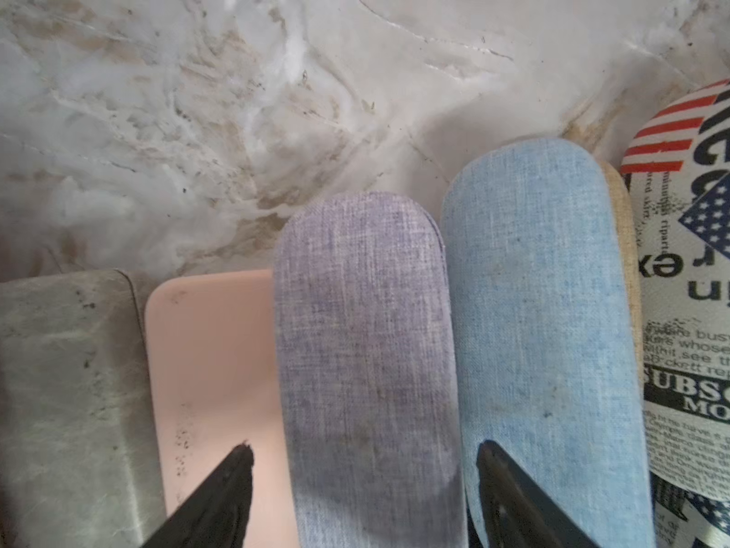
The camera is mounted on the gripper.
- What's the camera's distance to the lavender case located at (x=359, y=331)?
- 90 mm
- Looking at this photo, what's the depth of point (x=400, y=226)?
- 89 mm
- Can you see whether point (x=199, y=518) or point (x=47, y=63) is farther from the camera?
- Point (x=47, y=63)
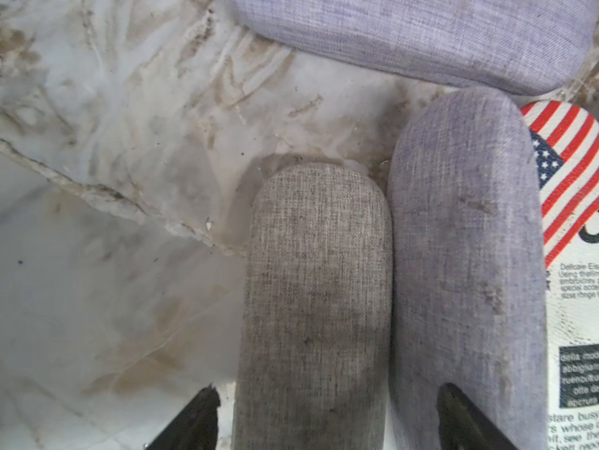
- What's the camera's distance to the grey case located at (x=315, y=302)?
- 105 mm
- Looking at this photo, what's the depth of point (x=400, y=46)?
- 115 mm
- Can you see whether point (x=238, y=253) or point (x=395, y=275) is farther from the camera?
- Point (x=238, y=253)
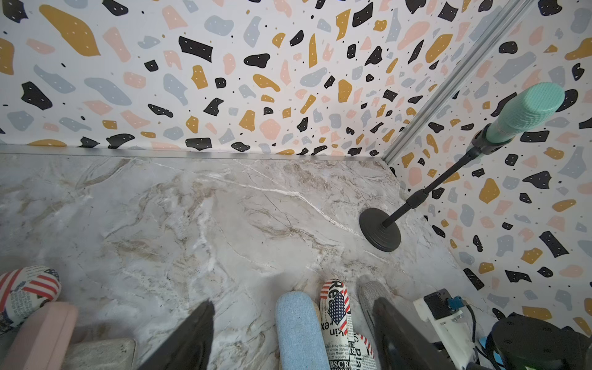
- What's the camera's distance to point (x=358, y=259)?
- 459 mm
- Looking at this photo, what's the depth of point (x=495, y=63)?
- 530 mm
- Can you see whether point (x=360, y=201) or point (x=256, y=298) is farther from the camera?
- Point (x=360, y=201)
